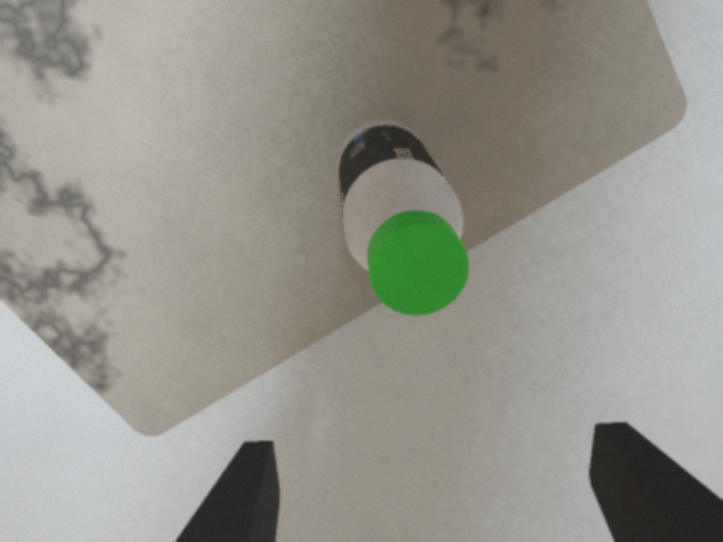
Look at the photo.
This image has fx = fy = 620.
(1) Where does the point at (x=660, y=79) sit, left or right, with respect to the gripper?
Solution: right
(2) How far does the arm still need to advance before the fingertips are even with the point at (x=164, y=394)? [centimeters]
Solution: 21 centimeters
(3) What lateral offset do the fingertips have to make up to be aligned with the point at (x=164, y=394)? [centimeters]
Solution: 12 centimeters to the left
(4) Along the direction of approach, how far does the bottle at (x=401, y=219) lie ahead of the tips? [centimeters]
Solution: 9 centimeters
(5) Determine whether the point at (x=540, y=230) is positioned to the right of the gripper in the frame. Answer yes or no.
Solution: yes
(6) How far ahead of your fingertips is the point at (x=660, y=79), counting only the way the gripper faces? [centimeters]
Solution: 22 centimeters
